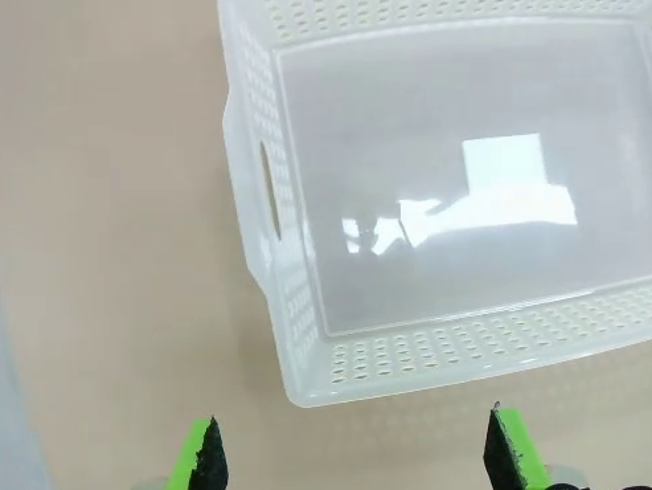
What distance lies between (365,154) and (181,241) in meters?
0.128

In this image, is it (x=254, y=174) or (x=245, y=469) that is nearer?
(x=254, y=174)

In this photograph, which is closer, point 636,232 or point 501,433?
point 501,433

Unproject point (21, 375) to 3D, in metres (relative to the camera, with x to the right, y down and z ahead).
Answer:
(-0.242, 0.098, 0.316)

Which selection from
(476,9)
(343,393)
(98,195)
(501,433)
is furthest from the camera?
(98,195)

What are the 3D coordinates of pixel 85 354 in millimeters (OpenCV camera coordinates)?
(-174, 76, 310)

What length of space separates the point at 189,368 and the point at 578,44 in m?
0.340

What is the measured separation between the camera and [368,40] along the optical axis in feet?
0.925

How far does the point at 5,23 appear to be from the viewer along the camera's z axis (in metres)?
0.299

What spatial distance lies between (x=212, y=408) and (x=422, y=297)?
0.158 m

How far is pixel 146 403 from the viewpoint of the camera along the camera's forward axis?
1.012ft

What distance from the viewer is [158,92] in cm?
29.4

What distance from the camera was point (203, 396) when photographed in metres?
0.305

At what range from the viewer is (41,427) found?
0.318 metres

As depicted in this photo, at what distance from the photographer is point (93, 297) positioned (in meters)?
0.306

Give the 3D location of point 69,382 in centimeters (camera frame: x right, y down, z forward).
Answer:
(-19.3, 9.9, 31.3)

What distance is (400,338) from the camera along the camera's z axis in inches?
10.97

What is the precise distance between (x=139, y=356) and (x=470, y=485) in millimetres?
247

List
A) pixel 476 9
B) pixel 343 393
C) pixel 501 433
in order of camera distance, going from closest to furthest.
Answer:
1. pixel 501 433
2. pixel 343 393
3. pixel 476 9

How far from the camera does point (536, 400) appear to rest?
28.8 cm

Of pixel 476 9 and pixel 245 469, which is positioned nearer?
pixel 476 9

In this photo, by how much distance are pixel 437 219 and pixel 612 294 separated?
131mm

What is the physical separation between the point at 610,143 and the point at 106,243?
0.343 m
